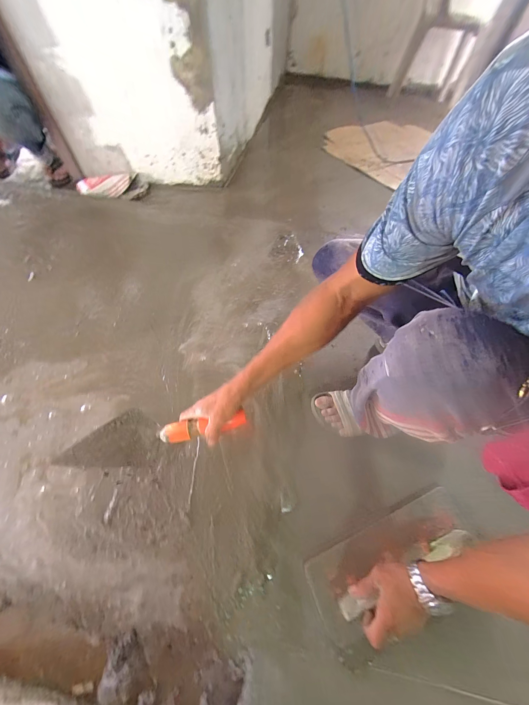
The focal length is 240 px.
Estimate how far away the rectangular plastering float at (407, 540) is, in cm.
44.8
